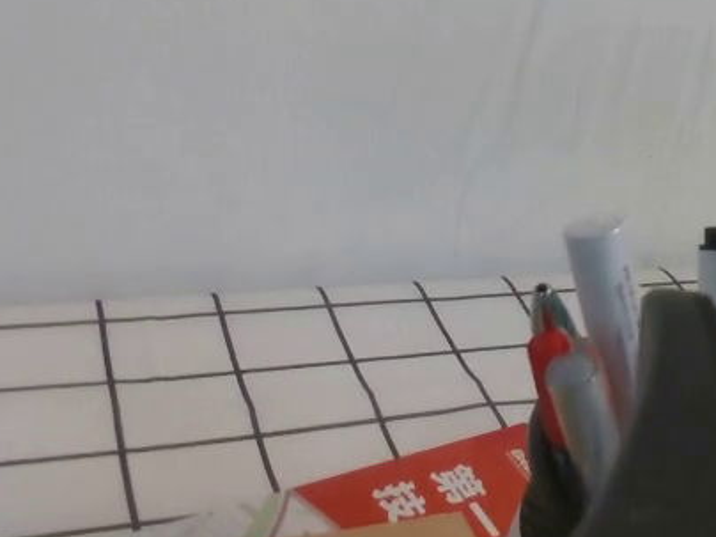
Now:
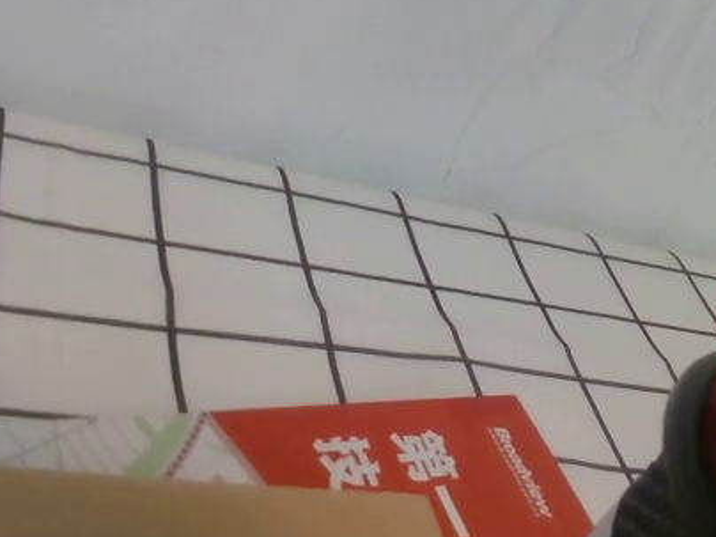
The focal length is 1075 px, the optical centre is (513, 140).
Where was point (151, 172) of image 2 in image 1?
[220, 319]
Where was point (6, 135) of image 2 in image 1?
[106, 321]
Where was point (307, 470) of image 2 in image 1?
[370, 513]
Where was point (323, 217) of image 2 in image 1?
[360, 318]
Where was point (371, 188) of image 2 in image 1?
[395, 284]
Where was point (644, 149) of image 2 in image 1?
[612, 192]
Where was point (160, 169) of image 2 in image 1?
[226, 314]
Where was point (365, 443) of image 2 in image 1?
[412, 485]
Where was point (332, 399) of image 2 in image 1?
[387, 458]
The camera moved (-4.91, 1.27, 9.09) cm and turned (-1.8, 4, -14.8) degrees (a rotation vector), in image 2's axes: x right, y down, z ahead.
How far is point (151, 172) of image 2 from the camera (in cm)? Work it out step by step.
In image 1: (220, 319)
Lens distortion: small
Corrected for the turn = (220, 319) rotated by (1.8, -4, 14.8) degrees = (107, 197)
Parallax in x = 107 − 151 = -44 px
Pixels from centre = 107 − 513 = -406 px
Depth = (focal length × move right − pixels from centre × move ahead) ÷ parallax = (1075 × (-4.91) − (-406) × 9.09) ÷ (-44) = (-5278.25 − (-3690.54)) ÷ (-44) = -1587.71 ÷ (-44) = 36.1 cm
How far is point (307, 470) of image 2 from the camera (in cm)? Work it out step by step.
In image 1: (370, 513)
Lens distortion: small
Corrected for the turn = (370, 513) rotated by (1.8, -4, 14.8) degrees = (208, 423)
Parallax in x = 208 − 307 = -99 px
Pixels from centre = 208 − 513 = -305 px
Depth = (focal length × move right − pixels from centre × move ahead) ÷ parallax = (1075 × (-4.91) − (-305) × 9.09) ÷ (-99) = (-5278.25 − (-2772.45)) ÷ (-99) = -2505.8 ÷ (-99) = 25.3 cm
